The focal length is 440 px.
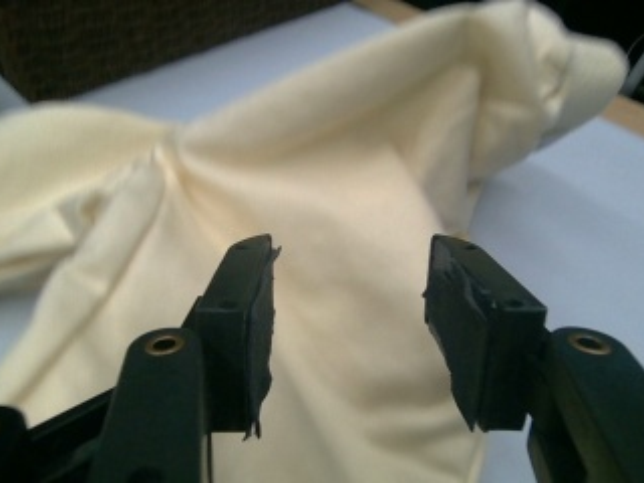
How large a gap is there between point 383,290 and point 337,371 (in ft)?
0.134

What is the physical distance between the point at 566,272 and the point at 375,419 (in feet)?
0.453

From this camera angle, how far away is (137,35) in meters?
0.310

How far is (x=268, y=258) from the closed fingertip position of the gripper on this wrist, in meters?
0.028

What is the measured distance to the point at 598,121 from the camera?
0.341m

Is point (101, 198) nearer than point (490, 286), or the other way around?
point (490, 286)

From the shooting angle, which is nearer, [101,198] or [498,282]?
[498,282]

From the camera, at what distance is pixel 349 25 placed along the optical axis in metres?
0.418

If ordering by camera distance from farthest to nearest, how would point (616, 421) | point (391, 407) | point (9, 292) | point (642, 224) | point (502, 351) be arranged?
point (642, 224)
point (9, 292)
point (391, 407)
point (502, 351)
point (616, 421)

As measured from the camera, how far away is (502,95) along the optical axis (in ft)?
0.672

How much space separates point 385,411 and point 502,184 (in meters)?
0.174

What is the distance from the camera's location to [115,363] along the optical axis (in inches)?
6.88

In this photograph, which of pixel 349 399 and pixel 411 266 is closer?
pixel 349 399

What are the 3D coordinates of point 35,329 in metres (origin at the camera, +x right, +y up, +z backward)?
(-0.119, -0.036, -0.179)

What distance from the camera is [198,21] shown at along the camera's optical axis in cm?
33.9

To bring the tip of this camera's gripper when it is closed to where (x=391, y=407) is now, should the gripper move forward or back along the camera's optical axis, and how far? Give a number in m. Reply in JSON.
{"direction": "forward", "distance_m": 0.061}

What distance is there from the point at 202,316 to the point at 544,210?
0.252 meters

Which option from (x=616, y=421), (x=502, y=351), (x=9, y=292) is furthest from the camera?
(x=9, y=292)

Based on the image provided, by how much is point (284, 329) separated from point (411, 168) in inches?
4.04

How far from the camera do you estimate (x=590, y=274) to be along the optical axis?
236 millimetres

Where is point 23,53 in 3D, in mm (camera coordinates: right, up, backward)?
(-185, 116, -265)

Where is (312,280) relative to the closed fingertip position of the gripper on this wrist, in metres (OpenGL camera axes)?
(-0.011, -0.012, -0.090)

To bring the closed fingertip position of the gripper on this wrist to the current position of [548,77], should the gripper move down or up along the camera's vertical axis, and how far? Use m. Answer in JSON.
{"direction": "up", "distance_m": 0.083}

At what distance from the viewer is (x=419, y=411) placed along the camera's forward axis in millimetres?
172

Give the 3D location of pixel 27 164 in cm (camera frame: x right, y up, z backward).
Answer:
(-15.1, 4.0, -22.0)

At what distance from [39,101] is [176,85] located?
0.298 ft

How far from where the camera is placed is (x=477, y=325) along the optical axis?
0.250ft
